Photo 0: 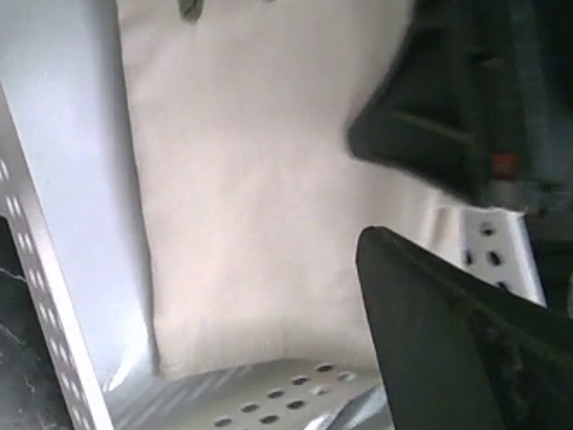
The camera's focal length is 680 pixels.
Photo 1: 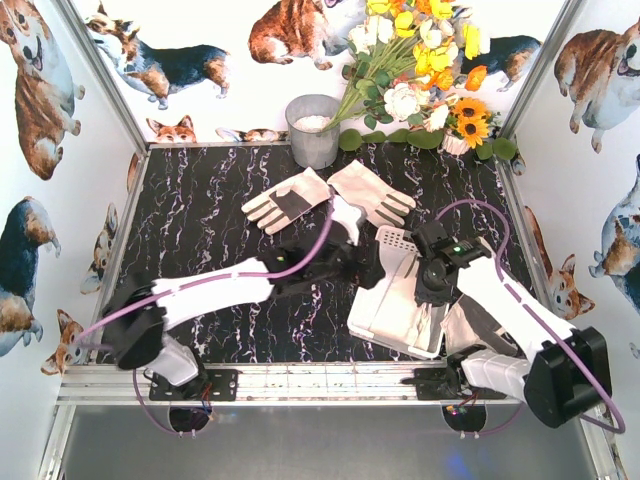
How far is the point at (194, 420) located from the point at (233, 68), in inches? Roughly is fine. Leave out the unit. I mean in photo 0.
6

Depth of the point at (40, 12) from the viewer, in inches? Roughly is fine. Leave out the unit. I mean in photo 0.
10

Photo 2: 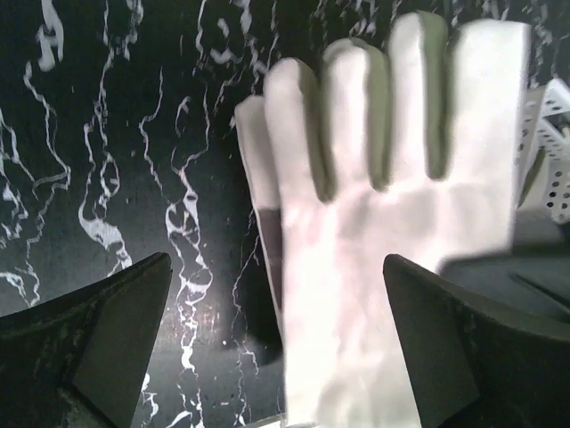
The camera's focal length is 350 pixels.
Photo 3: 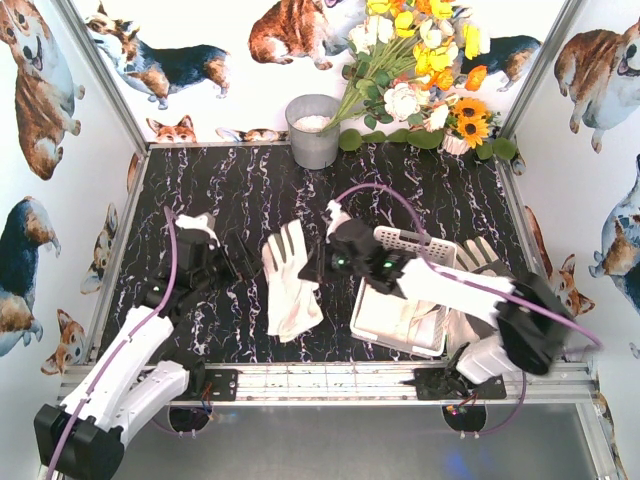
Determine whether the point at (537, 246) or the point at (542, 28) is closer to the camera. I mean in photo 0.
point at (542, 28)

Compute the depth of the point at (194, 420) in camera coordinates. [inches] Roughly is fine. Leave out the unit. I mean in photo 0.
12

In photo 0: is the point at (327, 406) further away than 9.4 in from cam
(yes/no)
yes

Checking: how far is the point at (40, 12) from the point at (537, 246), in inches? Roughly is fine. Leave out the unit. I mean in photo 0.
12

